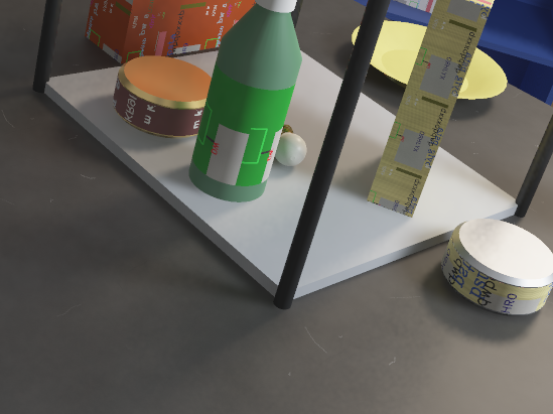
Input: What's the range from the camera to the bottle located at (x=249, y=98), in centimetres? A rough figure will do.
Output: 81 cm
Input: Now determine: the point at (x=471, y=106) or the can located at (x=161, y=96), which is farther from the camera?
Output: The point at (x=471, y=106)
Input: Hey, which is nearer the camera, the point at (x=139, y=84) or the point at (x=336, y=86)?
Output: The point at (x=139, y=84)
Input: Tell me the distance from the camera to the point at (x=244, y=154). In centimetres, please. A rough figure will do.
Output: 83 cm
